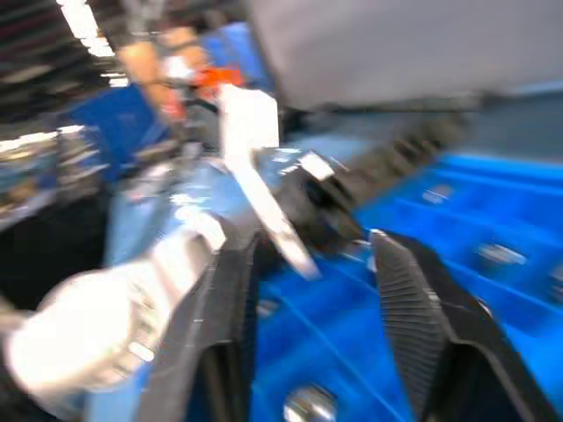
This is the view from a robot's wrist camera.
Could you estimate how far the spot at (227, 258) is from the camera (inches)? Estimated at 3.3 in.
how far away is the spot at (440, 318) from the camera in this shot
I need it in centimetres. Estimated at 6.4 cm.
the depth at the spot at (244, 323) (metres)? Around 0.068 m.
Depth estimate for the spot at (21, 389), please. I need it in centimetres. 21.1 cm or so.
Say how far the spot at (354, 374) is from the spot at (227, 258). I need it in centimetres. My estimate is 17.3 cm.
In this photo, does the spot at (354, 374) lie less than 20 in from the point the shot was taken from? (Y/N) Y
